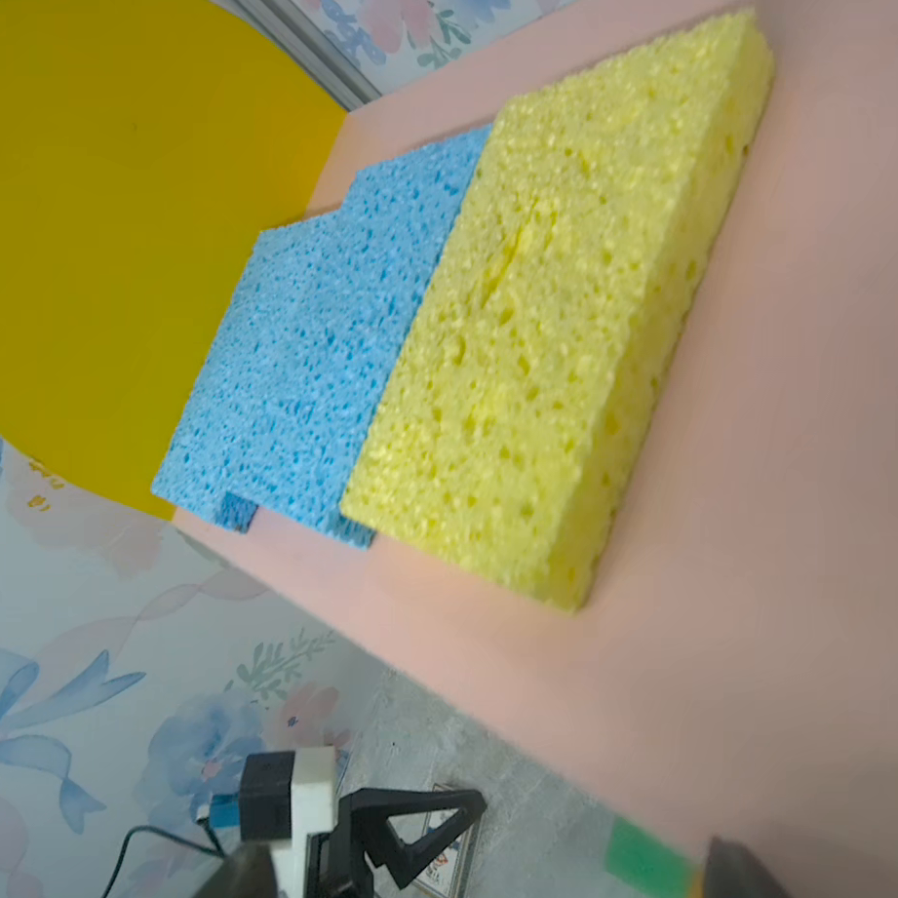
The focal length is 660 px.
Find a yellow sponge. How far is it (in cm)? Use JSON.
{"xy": [493, 466], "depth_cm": 14.2}
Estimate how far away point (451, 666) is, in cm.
15.2
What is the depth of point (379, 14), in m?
0.618
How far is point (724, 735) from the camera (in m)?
0.107
